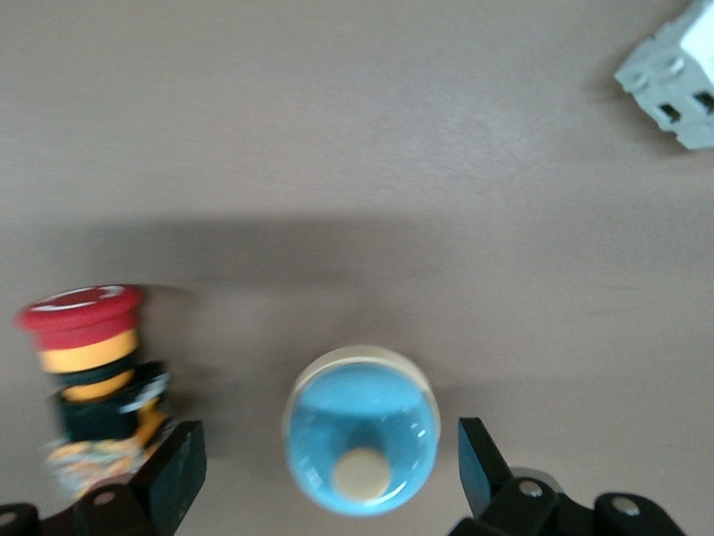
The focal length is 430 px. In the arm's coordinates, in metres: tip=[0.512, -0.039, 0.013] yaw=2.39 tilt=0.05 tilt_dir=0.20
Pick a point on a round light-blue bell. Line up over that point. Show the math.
Round light-blue bell: pixel (359, 443)
Spot straight below the gripper: (330, 427)
Error right in the picture ≈ 0.011 m
Error up in the picture ≈ 0.000 m
Picture right, in the arm's axes = (cos(yaw), sin(yaw)) = (cos(2.39), sin(2.39)) = (-0.731, 0.683)
Picture up, in the arm's axes = (-sin(yaw), cos(yaw)) = (-0.683, -0.731)
Move = error right × picture right + error up × picture up = 0.011 × (-0.731, 0.683) + 0.000 × (-0.683, -0.731) = (-0.008, 0.008) m
Target = tip + move = (0.512, -0.039) + (-0.008, 0.008) = (0.504, -0.031) m
Distance to move = √((-0.008)² + 0.008²) = 0.011 m
Lined up before the move (within 0.02 m)? 0.011 < 0.02, so yes
